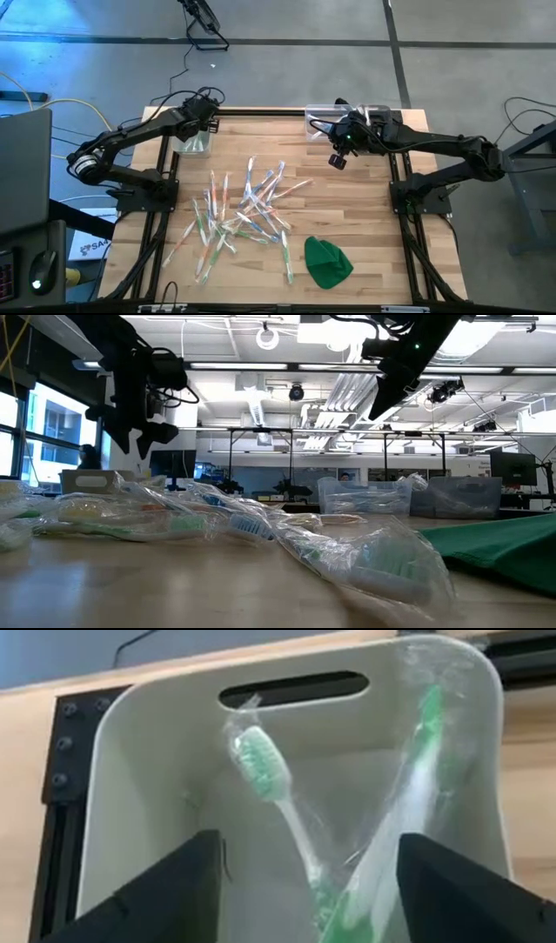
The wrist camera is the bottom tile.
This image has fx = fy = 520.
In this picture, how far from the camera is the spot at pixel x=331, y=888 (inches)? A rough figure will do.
7 in
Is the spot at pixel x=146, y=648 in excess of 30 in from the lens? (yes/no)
yes
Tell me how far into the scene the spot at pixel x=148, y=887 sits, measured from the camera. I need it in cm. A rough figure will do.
8 cm
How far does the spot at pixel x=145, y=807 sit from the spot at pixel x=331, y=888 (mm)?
79 mm
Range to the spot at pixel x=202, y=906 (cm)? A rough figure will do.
9 cm
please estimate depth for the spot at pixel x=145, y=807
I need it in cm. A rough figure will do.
21 cm
